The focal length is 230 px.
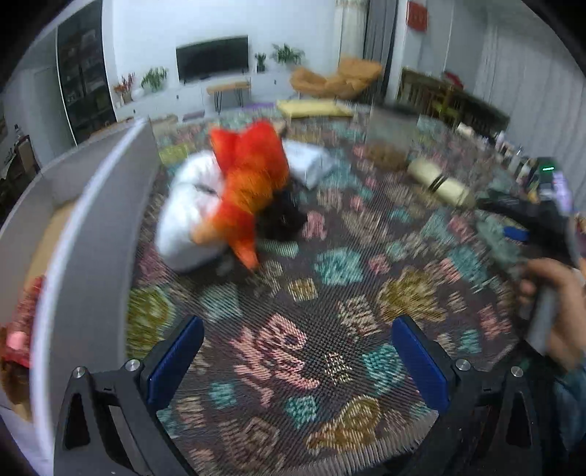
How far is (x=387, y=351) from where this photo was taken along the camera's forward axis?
0.539 ft

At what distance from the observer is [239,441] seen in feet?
0.380

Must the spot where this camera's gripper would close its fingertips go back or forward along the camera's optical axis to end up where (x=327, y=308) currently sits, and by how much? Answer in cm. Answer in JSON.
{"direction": "forward", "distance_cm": 5.9}

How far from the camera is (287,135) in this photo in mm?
415

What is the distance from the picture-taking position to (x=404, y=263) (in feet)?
0.730

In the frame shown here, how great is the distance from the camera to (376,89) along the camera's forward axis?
1944 mm

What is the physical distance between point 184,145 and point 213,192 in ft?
0.960

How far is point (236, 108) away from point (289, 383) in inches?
108.87

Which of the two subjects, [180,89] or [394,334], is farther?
[180,89]

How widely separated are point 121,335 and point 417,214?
1.228ft

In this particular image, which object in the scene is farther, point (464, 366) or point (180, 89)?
point (180, 89)

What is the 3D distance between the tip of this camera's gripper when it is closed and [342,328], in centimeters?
6.8

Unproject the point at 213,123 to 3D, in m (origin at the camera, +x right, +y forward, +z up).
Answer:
(-0.209, 0.476, 0.323)

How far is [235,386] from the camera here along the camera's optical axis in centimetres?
14.4

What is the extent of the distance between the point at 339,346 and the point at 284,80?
114.18 inches

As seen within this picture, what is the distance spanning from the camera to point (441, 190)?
0.295 m

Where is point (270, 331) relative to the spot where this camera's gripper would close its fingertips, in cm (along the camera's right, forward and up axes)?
(-2.1, 4.4, -3.0)

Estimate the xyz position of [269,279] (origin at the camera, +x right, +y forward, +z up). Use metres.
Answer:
(-0.025, 0.206, -0.026)

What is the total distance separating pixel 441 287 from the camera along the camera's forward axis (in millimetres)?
203

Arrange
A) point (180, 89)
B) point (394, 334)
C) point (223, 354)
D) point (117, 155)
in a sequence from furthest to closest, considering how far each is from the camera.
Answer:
point (180, 89) → point (117, 155) → point (223, 354) → point (394, 334)

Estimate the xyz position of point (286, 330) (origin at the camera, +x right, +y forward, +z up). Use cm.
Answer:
(-0.8, 17.6, -6.4)

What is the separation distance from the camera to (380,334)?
174 millimetres

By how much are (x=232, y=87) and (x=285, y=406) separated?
2666mm

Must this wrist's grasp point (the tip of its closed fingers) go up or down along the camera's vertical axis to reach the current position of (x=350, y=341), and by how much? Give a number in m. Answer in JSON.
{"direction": "down", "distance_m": 0.038}

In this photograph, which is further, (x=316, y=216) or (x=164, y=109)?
(x=164, y=109)

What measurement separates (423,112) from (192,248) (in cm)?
256.8

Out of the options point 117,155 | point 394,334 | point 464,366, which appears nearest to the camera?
point 464,366
